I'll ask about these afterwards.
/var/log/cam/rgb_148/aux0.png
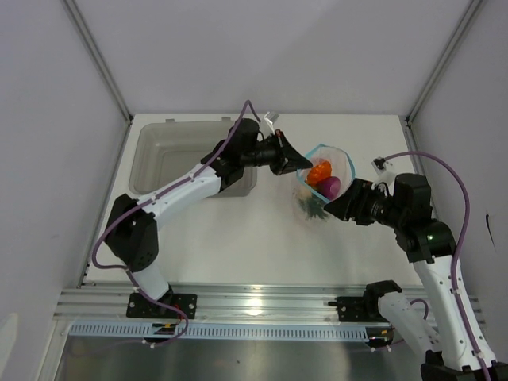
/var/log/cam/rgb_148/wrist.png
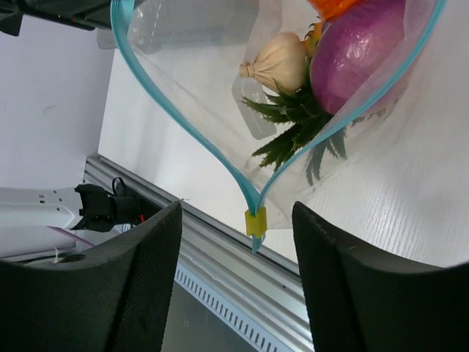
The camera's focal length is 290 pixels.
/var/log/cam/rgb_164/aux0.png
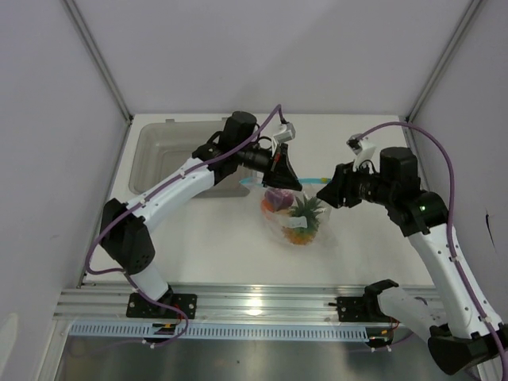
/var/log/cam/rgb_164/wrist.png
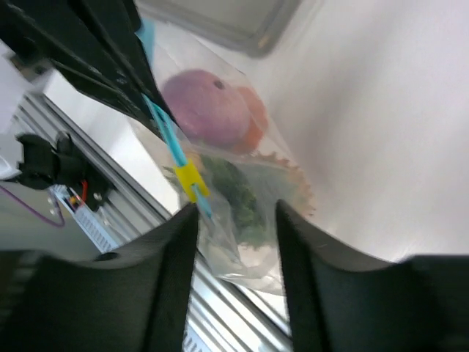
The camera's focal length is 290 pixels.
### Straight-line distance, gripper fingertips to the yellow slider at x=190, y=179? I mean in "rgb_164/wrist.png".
Straight-line range from the fingertips to the yellow slider at x=190, y=179: 2.9cm.

